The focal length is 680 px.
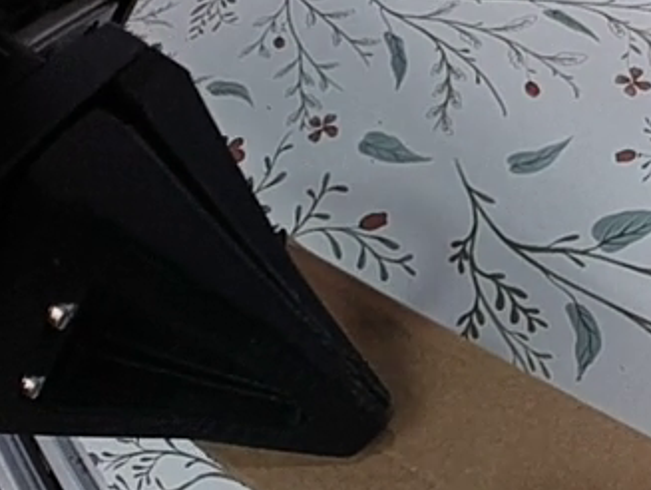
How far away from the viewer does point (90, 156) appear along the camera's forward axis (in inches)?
3.60

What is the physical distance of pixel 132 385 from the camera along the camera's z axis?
0.408 ft

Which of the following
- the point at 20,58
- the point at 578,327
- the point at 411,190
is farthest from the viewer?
the point at 411,190

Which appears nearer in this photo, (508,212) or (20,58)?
(20,58)

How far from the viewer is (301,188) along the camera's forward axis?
283mm

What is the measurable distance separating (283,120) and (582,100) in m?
0.13

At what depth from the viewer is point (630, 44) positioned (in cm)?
25.6

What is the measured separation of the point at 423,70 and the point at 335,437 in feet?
0.65

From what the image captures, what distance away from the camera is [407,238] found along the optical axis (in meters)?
0.26

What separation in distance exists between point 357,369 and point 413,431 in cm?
2.2

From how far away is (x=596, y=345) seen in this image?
0.21 metres

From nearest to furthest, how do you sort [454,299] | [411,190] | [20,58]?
[20,58] → [454,299] → [411,190]

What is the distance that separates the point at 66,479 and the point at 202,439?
7.19 inches

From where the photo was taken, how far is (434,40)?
29.1cm

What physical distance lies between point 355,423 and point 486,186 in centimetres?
15.0

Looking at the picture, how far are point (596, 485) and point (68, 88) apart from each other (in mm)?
113

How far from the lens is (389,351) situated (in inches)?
5.69

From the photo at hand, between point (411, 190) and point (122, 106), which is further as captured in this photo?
point (411, 190)

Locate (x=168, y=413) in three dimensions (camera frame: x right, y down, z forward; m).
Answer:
(-0.030, 0.031, 0.123)

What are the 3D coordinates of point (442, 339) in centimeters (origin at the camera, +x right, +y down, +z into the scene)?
(2.5, 2.0, 14.1)

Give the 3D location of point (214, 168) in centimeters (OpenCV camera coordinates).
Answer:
(-1.9, -1.3, 11.2)

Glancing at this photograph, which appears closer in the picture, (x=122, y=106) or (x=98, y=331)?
(x=122, y=106)

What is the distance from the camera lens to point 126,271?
0.313ft
